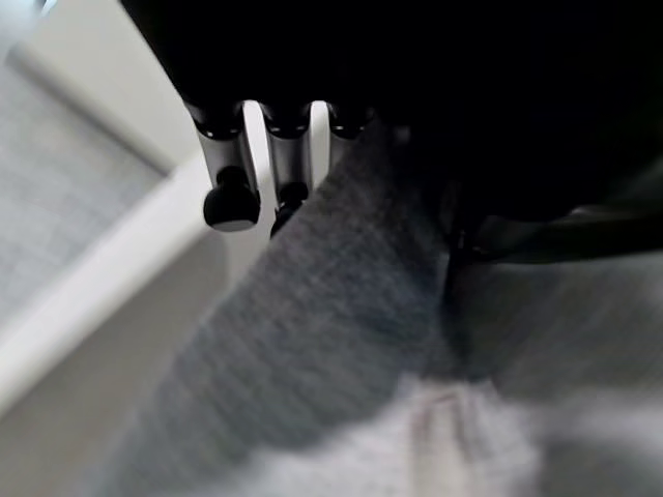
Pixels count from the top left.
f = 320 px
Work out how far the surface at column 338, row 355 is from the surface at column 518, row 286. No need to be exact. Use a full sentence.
A string stretched from the surface at column 338, row 355 to the surface at column 518, row 286 would measure 5 cm.

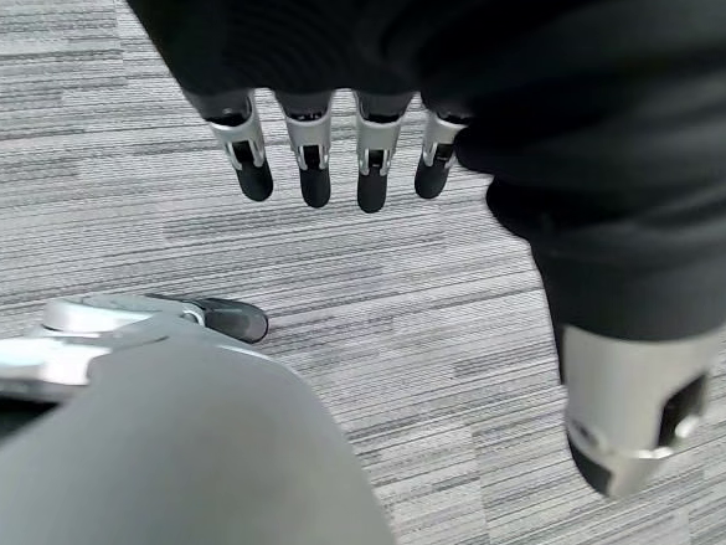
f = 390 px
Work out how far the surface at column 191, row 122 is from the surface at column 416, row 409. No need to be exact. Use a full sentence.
A string stretched from the surface at column 191, row 122 to the surface at column 416, row 409 would measure 54 cm.

